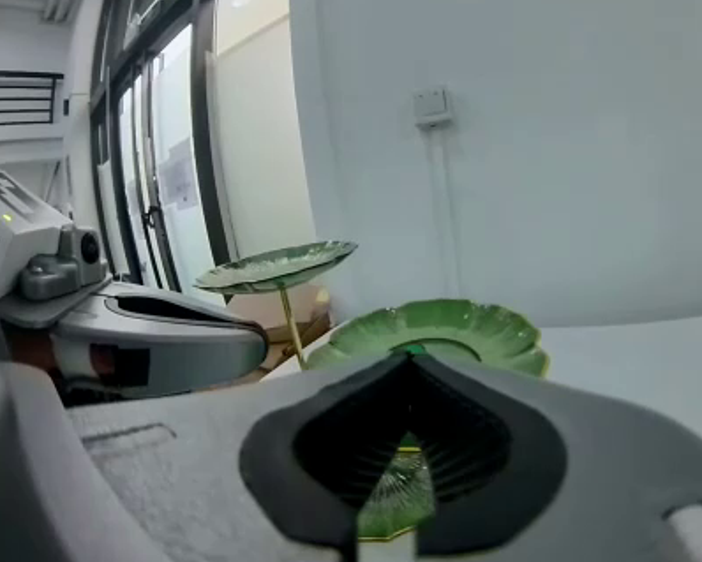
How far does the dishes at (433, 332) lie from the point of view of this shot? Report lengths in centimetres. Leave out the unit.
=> 28.1
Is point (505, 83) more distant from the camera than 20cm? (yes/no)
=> Yes.
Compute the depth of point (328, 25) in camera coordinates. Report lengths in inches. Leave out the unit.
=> 20.6
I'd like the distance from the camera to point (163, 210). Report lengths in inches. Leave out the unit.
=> 69.3
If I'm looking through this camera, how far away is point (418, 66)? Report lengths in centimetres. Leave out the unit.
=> 47.0
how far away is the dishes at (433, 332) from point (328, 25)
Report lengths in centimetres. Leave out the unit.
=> 79.1
